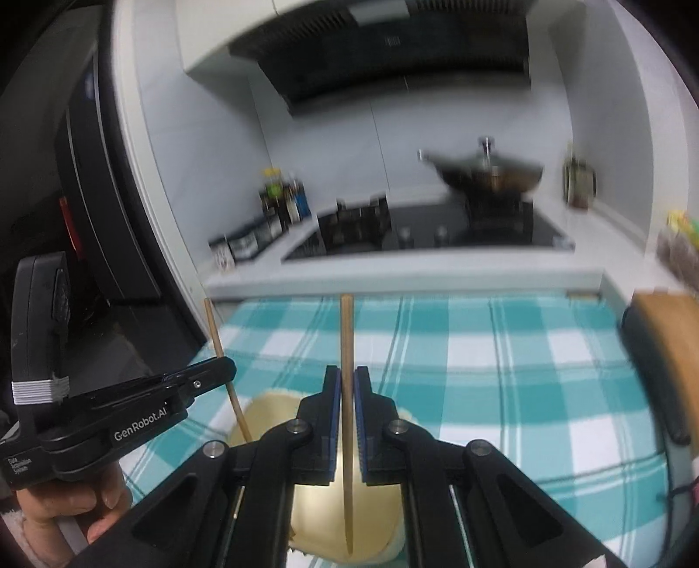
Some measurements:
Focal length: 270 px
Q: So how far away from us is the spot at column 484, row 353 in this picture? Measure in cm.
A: 37.4 cm.
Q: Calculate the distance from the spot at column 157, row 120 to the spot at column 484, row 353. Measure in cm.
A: 98.1 cm.
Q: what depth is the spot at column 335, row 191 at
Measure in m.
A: 1.052 m.
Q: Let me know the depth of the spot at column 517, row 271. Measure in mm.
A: 434 mm.
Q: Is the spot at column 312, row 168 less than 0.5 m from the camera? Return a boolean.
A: False
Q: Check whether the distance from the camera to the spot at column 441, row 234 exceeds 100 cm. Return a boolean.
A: False
